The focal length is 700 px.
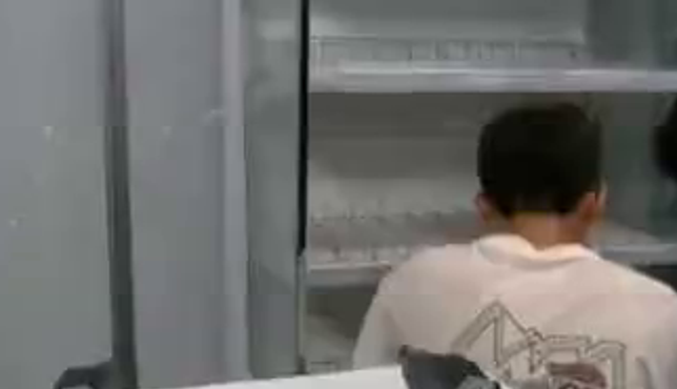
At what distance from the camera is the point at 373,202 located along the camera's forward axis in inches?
68.93

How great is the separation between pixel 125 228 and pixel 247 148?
0.452 meters

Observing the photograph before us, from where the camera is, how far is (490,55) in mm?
1866

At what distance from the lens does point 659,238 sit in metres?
1.679

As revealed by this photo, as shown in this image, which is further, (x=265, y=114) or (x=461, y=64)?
(x=461, y=64)

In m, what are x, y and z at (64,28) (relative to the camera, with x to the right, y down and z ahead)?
(-0.705, -0.426, 1.729)

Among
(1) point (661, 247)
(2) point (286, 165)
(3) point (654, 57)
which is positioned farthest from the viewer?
(3) point (654, 57)

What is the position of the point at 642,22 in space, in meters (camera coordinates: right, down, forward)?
(0.757, -0.432, 1.876)

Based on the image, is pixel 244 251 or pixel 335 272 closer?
pixel 335 272

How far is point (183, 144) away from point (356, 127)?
481mm

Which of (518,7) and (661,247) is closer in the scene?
(661,247)

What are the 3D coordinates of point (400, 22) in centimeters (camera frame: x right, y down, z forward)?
(14.7, -42.6, 178.0)

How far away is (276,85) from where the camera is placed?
4.402 ft

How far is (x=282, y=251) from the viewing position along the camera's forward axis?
1.306m

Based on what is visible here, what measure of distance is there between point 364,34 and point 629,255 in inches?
30.82

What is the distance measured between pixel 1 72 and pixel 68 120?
8.00 inches

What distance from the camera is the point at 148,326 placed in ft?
6.153

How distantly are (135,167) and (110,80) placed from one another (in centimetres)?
23.4

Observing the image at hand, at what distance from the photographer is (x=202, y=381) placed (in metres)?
1.944

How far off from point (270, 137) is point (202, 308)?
727 millimetres

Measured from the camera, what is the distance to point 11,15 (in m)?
1.683

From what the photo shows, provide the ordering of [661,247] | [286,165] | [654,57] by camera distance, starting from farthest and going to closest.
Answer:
[654,57], [661,247], [286,165]

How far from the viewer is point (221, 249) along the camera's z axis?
1920 millimetres
